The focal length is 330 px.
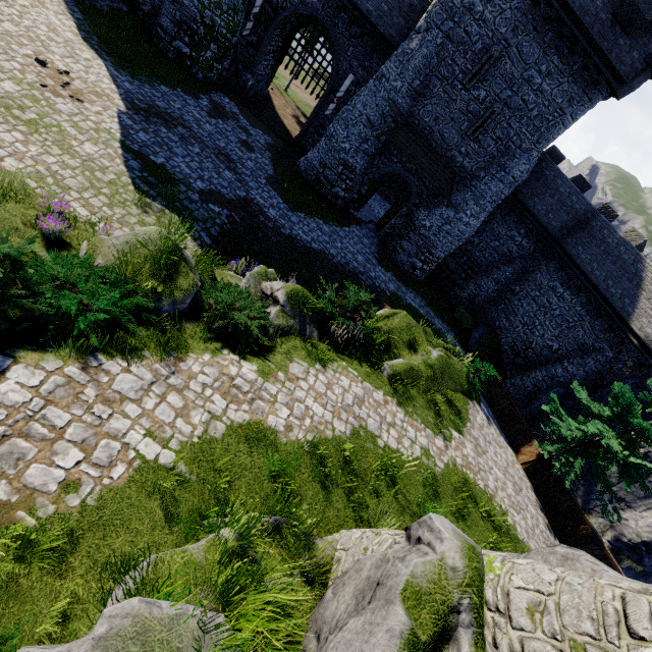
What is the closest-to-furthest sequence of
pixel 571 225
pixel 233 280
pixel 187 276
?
1. pixel 187 276
2. pixel 233 280
3. pixel 571 225

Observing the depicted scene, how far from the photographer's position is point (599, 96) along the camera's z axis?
56.2ft

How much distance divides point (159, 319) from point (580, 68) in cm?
2308

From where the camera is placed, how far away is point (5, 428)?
433 centimetres

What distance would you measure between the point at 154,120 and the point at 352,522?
687 inches

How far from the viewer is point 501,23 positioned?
16375mm

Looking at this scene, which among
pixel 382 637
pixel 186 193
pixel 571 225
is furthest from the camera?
pixel 571 225

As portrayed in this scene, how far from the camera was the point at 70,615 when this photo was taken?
3.63m

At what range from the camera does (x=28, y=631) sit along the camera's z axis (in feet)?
11.1

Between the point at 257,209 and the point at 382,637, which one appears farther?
the point at 257,209

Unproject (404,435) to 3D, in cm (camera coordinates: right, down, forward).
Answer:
(239, 331, 987)

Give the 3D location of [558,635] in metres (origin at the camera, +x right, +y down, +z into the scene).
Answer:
(2.39, 3.18, 3.35)

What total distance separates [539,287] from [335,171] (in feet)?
53.4

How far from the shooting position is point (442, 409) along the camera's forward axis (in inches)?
472

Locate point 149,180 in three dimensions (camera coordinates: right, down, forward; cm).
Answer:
(-658, -541, 1214)

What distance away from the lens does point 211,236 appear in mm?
12789

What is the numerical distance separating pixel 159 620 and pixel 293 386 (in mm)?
5259

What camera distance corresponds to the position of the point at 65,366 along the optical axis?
5.20 meters

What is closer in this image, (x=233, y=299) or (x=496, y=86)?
(x=233, y=299)

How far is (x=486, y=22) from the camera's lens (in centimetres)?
1648

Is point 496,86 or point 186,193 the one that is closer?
point 186,193

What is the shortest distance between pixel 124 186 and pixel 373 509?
12.7m

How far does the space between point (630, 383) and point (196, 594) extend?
22.9m
